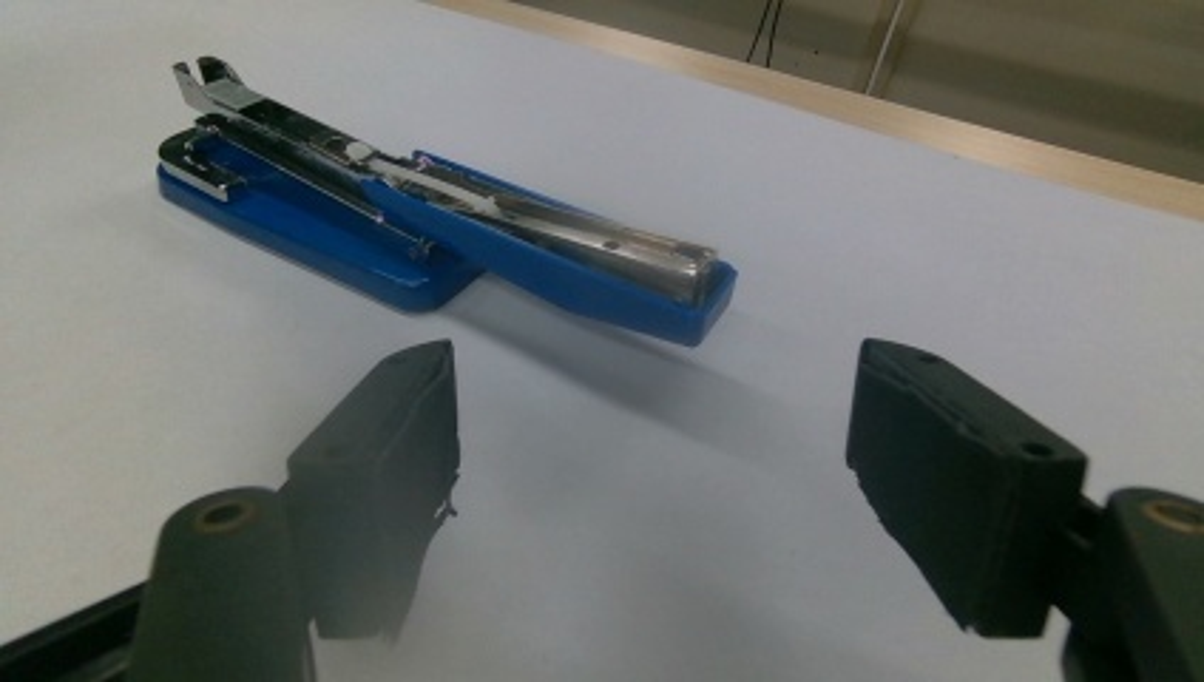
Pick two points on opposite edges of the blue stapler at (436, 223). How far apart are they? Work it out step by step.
True span ≈ 4.7 cm
Endpoints: (404, 307), (458, 167)
Span in the image = √((458 − 404)² + (307 − 167)²) = 150 px
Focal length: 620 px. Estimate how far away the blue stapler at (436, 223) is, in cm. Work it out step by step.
Distance = focal length × true span / span in the image = 620 × 4.7 / 150 = 19.4 cm
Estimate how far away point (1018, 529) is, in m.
0.065
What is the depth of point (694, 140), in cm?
28.6
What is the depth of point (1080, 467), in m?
0.064
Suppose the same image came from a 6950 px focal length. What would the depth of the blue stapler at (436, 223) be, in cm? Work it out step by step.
Distance = focal length × true span / span in the image = 6950 × 4.7 / 150 = 217.8 cm
